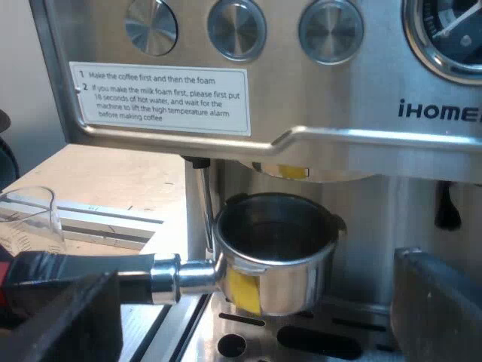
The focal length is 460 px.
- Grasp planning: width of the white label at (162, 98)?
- about 2.5 centimeters
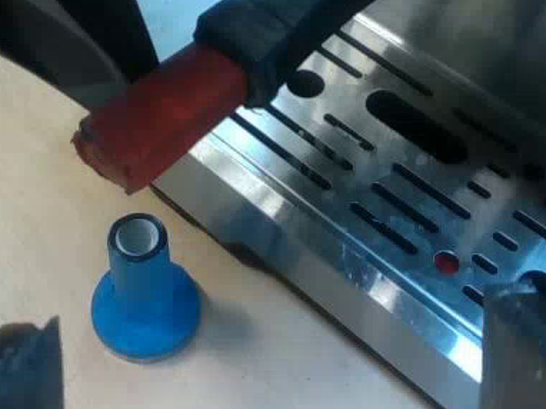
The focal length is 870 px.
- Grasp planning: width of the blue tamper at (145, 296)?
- about 4.8 centimeters
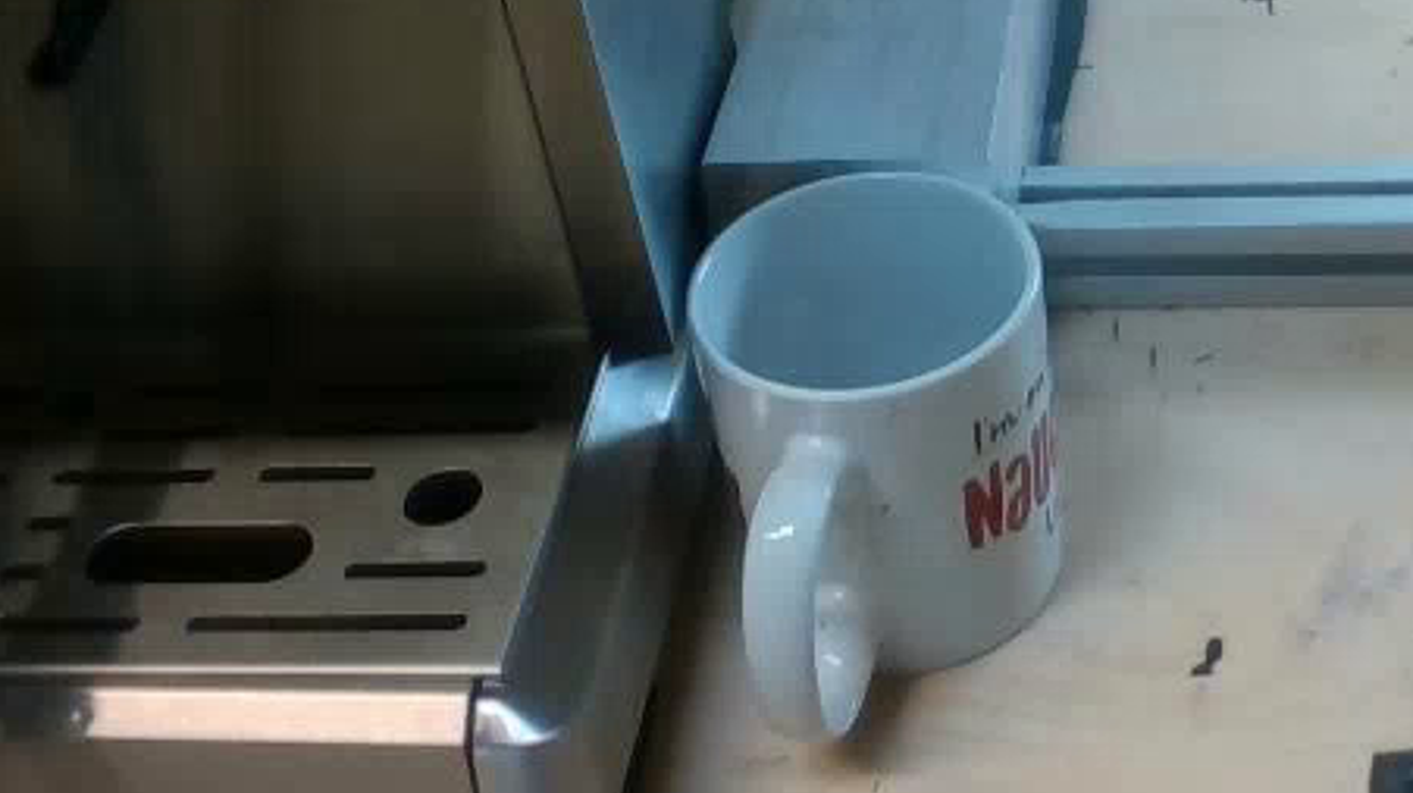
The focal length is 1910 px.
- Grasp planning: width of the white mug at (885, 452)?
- about 7.7 centimeters
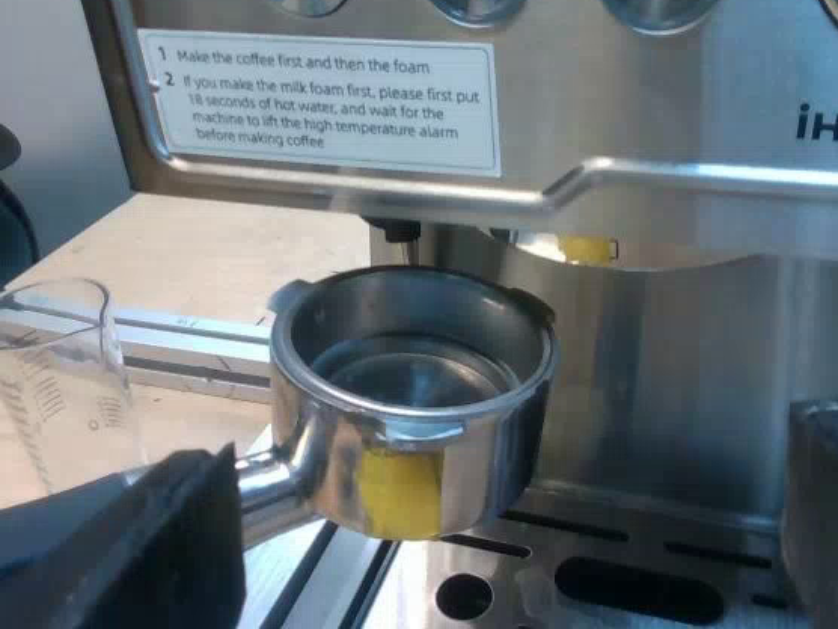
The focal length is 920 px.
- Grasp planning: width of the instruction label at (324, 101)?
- about 2.5 centimeters
